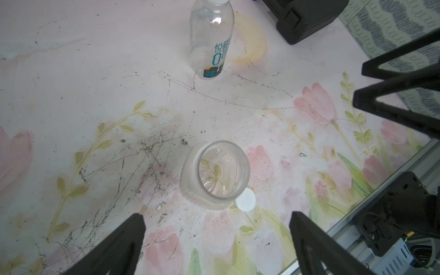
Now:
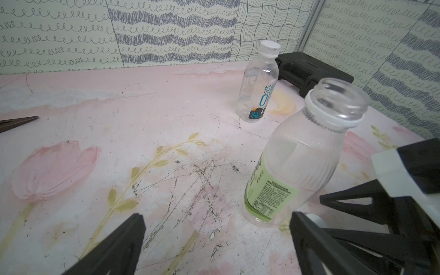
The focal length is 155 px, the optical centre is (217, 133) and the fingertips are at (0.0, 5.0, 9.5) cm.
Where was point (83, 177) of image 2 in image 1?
[24, 169]
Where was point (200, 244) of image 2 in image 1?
[149, 215]
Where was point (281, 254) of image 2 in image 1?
[215, 214]
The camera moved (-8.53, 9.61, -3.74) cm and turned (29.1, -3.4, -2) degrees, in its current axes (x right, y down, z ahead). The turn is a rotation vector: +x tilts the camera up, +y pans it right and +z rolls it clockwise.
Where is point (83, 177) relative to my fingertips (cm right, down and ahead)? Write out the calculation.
Same point in image 1: (24, 169)
Lens distortion: small
With the camera's turn undone = (24, 169) rotated by (-29.1, 3.4, 2) degrees = (-5, 256)
Disparity in x = -5 - 83 = -88 px
Pixels from centre = -5 - 217 = -222 px
Depth = (focal length * move right - pixels from centre * move ahead) / disparity = (155 * (-8.53) - (-222) * (-3.74)) / (-88) = (-1322.15 - 830.28) / (-88) = -2152.43 / (-88) = 24.5 cm
Right of the camera ~ -21.3 cm
Down from the camera ~ 6.5 cm
Offset = (right, down, depth) - fingertips = (-21.3, 6.5, 24.5) - (0.0, 5.0, 9.5) = (-21.3, 1.5, 15.0) cm
Between the fingers? no
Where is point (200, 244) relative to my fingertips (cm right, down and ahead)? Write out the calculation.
Same point in image 1: (149, 215)
Lens distortion: small
With the camera's turn undone = (149, 215) rotated by (-29.1, 3.4, 2) degrees = (117, 359)
Disparity in y = 359 - 244 = 115 px
Pixels from centre = 359 - 133 = 226 px
Depth = (focal length * move down - pixels from centre * move ahead) / disparity = (155 * 9.61 - 226 * (-3.74)) / 115 = (1489.55 - (-845.24)) / 115 = 2334.79 / 115 = 20.3 cm
Right of the camera ~ -2.2 cm
Down from the camera ~ 13.7 cm
Offset = (right, down, depth) - fingertips = (-2.2, 13.7, 20.3) - (0.0, 5.0, 9.5) = (-2.2, 8.7, 10.8) cm
Between the fingers? no
